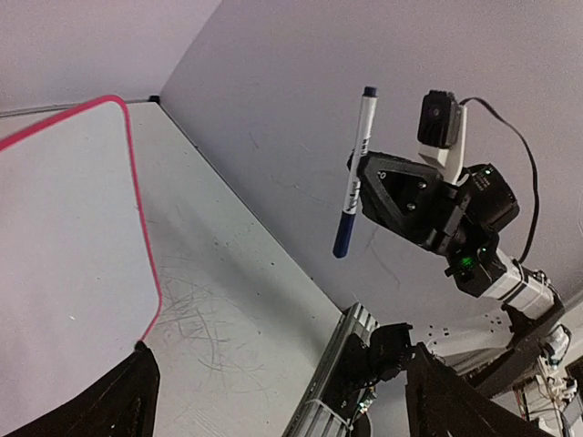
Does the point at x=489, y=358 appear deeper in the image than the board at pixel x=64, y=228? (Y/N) Y
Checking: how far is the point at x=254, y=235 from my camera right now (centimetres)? ~65.8 centimetres
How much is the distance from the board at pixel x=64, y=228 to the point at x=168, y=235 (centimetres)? ~31.2 centimetres
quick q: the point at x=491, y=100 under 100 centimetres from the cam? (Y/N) Y
